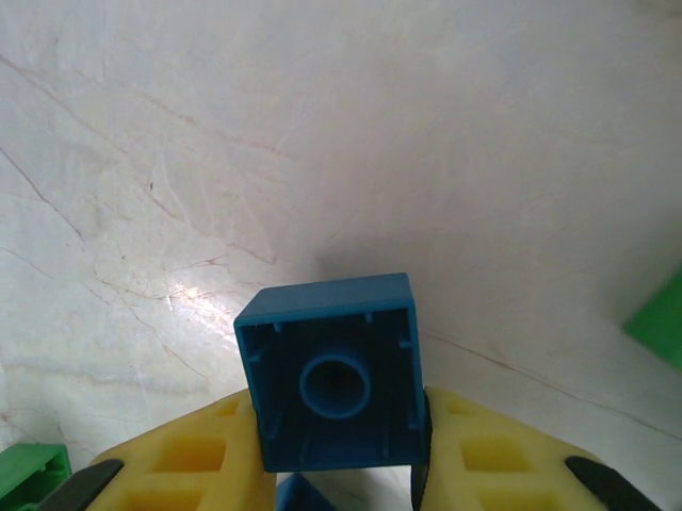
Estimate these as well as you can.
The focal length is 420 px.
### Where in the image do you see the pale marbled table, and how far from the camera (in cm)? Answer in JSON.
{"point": [426, 128], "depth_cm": 9.3}

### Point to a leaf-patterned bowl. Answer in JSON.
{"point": null}

